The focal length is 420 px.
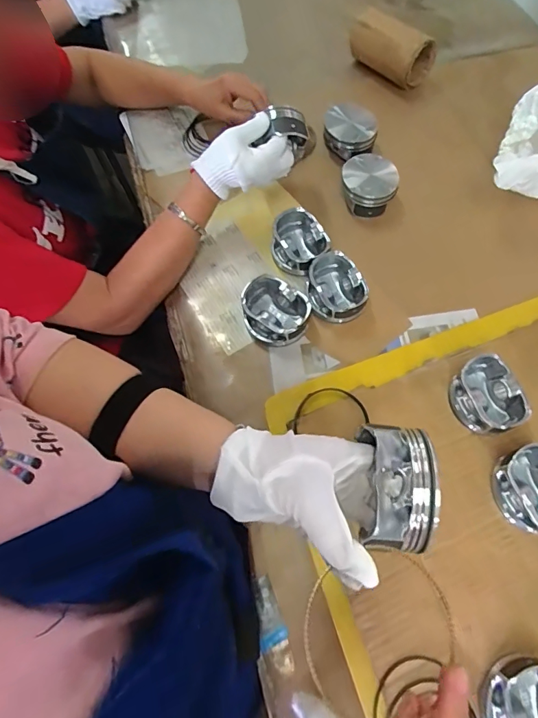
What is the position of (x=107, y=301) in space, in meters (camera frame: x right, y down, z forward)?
(-0.188, -0.075, 0.530)

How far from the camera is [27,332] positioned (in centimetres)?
33.2

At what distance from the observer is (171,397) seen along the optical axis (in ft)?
1.083

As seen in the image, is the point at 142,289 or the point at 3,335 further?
the point at 142,289

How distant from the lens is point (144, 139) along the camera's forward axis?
2.169 ft

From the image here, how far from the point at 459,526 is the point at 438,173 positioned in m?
0.541

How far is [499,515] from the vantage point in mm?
454

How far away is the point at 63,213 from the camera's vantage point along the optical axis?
1.949 feet

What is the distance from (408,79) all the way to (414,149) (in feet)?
0.449

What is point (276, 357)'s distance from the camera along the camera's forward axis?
21.54 inches

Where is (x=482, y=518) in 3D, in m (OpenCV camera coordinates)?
(0.235, 0.170, 0.452)

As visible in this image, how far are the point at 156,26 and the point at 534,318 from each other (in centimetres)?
85.9

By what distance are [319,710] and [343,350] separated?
0.355 meters

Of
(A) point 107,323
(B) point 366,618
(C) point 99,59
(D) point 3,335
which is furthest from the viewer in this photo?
(C) point 99,59

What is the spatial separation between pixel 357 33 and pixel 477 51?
27.5cm

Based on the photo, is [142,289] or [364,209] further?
[364,209]

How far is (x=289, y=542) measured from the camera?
47.3 centimetres

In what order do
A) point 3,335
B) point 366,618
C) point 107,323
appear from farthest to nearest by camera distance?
point 107,323 > point 366,618 > point 3,335

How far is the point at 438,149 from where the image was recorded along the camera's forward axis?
654mm

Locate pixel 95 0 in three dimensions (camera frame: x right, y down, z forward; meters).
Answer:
(-0.322, -0.676, 0.754)

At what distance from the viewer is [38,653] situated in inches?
7.78

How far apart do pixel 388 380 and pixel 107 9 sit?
0.874 m

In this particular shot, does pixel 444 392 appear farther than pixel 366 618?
Yes
